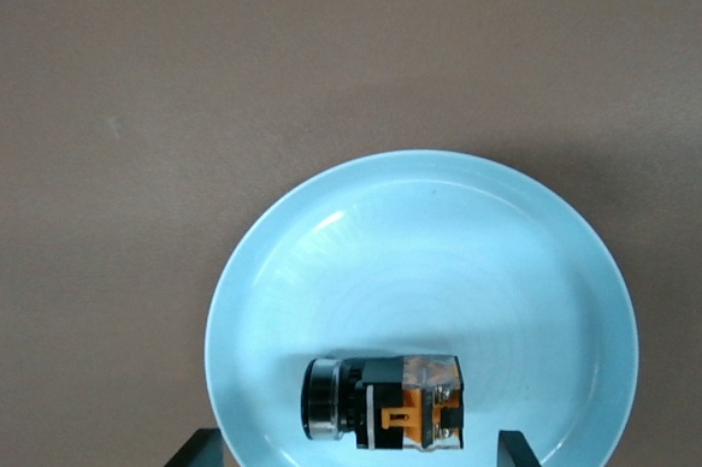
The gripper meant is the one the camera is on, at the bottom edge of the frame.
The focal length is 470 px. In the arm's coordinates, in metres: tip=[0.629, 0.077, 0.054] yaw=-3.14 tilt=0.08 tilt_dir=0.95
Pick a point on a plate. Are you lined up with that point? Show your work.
Plate: pixel (407, 250)
Spot straight below the gripper: (366, 425)
Error right in the image ≈ 0.017 m
Error up in the image ≈ 0.067 m
Image right, in the arm's axes = (cos(yaw), sin(yaw)) = (cos(-3.14), sin(-3.14)) = (-1.000, -0.002)
Image up, in the arm's axes = (-sin(yaw), cos(yaw)) = (0.002, -1.000)
Move = error right × image right + error up × image up = 0.017 × (-1.000, -0.002) + 0.067 × (0.002, -1.000) = (-0.017, -0.067) m
Target = tip + move = (0.629, 0.077) + (-0.017, -0.067) = (0.612, 0.010) m
Distance to move = √((-0.017)² + (-0.067)²) = 0.069 m
Lined up (within 0.02 m)? 0.069 ≥ 0.02, so no
